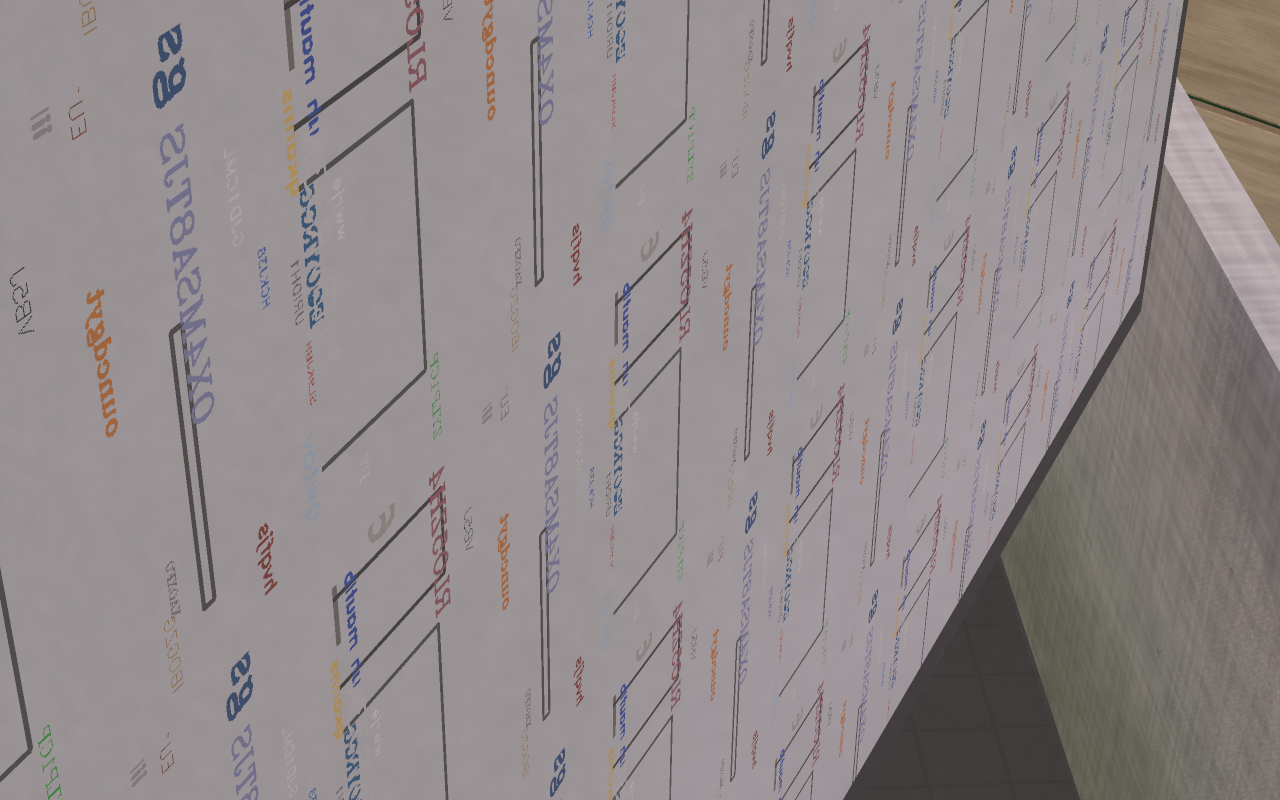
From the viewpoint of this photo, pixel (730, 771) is 389mm away.
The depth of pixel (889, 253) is 399mm.
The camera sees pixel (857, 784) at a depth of 479mm.
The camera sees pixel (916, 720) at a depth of 680mm.
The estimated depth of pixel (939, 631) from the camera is 512mm.
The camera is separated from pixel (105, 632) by 201mm.
